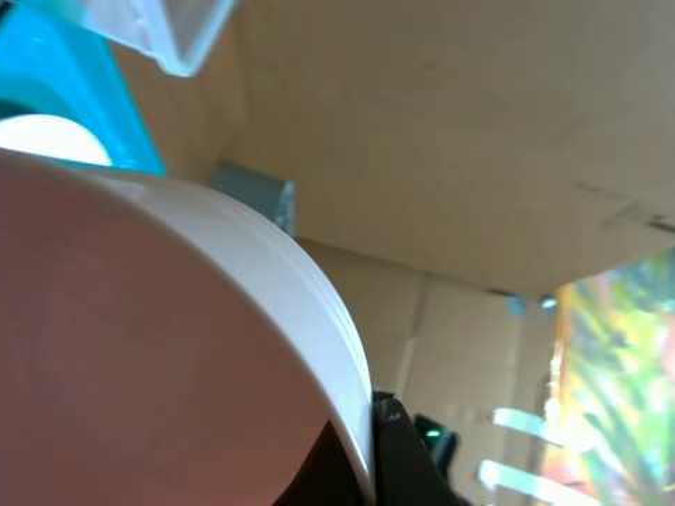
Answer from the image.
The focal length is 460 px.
Operator: What is the depth value of point 68,87 (millimeters)? Just the number.
Robot: 292
Operator: Please tell me the depth of point 630,405 as seen from the camera. Give it in millimeters. Just the number.
Robot: 1241
Operator: How long would a straight line from point 596,248 to point 630,405 be (millimeters)? Just the number.
Robot: 665
